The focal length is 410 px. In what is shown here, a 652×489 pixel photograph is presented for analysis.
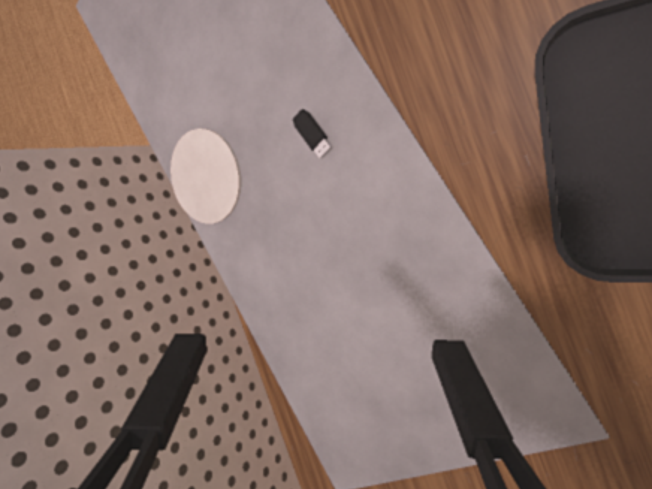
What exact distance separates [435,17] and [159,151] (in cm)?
32.1

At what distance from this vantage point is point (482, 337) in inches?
12.40

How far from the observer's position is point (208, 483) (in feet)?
2.454

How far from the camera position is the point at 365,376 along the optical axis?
378mm

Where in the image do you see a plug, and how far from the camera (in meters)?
[311, 132], 0.338 meters

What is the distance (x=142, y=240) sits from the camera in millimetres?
756

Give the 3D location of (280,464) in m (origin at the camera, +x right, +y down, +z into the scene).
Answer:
(-0.096, 0.451, 0.888)

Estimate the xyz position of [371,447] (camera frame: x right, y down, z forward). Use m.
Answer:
(0.041, 0.185, 0.393)

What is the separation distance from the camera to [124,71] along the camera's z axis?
0.450 m

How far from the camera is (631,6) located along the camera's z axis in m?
0.224

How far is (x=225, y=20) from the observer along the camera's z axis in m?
0.365

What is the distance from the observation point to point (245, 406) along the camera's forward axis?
0.853 meters

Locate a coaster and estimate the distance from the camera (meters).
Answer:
(205, 175), 0.417 meters
